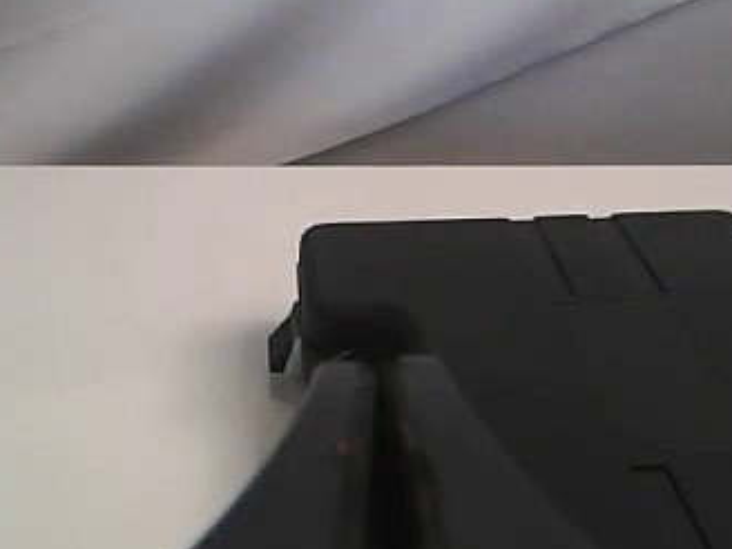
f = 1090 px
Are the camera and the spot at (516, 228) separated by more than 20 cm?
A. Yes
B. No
A.
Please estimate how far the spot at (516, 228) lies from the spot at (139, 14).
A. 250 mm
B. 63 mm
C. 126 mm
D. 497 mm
D.
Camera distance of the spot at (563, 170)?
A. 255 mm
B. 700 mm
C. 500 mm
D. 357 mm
B.
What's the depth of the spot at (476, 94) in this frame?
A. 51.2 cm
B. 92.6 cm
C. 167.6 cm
B.
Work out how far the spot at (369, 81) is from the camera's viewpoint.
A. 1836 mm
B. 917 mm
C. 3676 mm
B.
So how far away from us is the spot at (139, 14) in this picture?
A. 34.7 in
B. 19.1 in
A.
